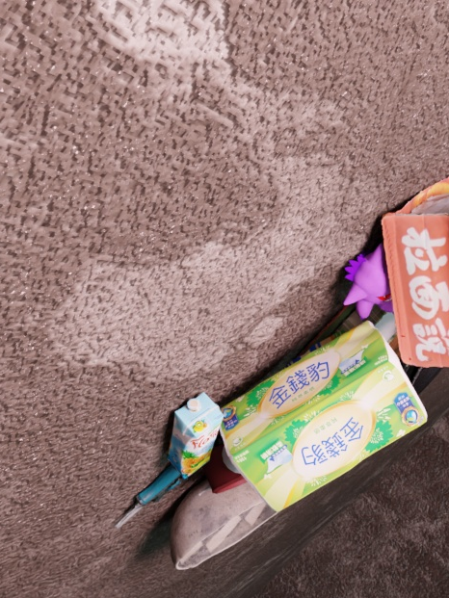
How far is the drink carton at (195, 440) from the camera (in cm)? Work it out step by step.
Endpoints: (207, 394), (179, 471)
Actual span ~ 8.3 cm
Apparent span = sqrt((207 - 179)**2 + (471 - 394)**2) = 82 px
Focal length ~ 880 px
Depth = focal length * actual span / apparent span = 880 * 8.3 / 82 = 89.1 cm
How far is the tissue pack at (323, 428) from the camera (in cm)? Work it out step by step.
Endpoints: (227, 464), (400, 360)
Actual span ~ 21.3 cm
Apparent span = sqrt((400 - 227)**2 + (464 - 360)**2) = 202 px
Depth = focal length * actual span / apparent span = 880 * 21.3 / 202 = 92.8 cm
